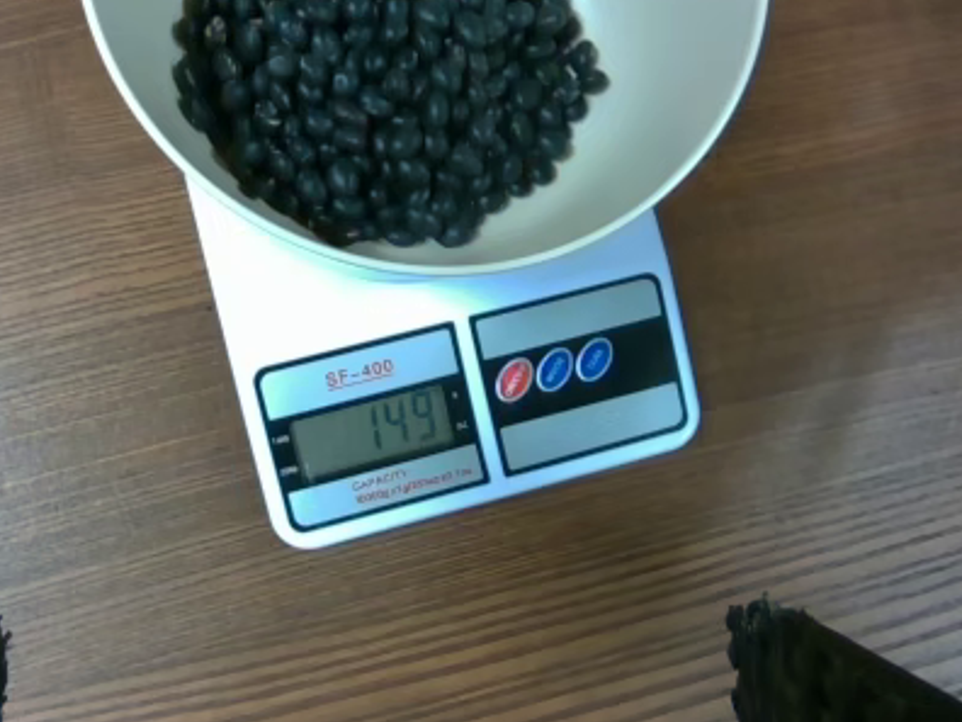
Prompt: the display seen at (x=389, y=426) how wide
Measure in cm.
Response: 2.1 centimeters

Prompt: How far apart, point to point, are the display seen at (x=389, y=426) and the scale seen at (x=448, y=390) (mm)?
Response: 23 millimeters or so.

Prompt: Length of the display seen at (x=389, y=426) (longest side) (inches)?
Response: around 2.0 inches

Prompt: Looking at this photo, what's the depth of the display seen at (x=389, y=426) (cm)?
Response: The depth is 26.1 centimeters.

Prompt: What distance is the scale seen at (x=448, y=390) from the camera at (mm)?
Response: Somewhere near 263 millimeters.

